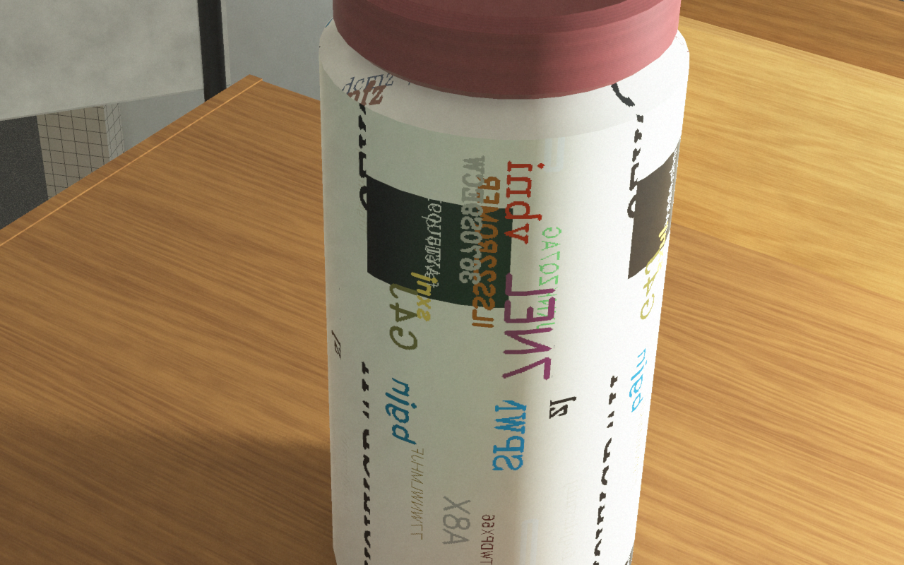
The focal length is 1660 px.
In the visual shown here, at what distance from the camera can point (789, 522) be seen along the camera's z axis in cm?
38.7

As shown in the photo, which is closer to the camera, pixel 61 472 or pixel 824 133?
pixel 61 472

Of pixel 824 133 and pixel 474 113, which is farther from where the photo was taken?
pixel 824 133

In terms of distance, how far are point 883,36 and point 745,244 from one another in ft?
0.37

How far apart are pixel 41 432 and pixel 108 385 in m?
0.02

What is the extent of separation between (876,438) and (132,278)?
20.5cm

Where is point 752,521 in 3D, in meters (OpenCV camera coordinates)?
(0.070, 0.056, 0.387)

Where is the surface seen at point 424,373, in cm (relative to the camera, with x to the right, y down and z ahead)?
(-0.5, 1.7, 30.6)

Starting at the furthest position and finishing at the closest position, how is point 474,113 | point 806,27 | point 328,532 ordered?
point 806,27 > point 328,532 > point 474,113

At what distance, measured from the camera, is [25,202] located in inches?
119.51

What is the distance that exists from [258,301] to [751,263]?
140 mm

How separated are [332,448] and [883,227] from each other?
1.244 ft

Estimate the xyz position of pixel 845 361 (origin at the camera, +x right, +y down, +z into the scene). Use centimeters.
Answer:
(10.4, 2.1, 43.7)

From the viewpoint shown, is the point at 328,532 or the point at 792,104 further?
the point at 792,104

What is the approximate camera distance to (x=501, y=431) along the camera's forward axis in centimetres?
31.1

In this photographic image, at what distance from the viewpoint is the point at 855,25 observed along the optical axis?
63.8 cm

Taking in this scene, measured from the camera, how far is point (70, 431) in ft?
1.34

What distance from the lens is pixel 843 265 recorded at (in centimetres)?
68.4

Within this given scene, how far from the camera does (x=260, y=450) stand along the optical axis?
1.324ft

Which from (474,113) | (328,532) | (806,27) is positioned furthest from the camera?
(806,27)

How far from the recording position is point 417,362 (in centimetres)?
30.6

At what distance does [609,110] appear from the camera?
0.28 m

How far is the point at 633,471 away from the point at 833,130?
13.78 inches
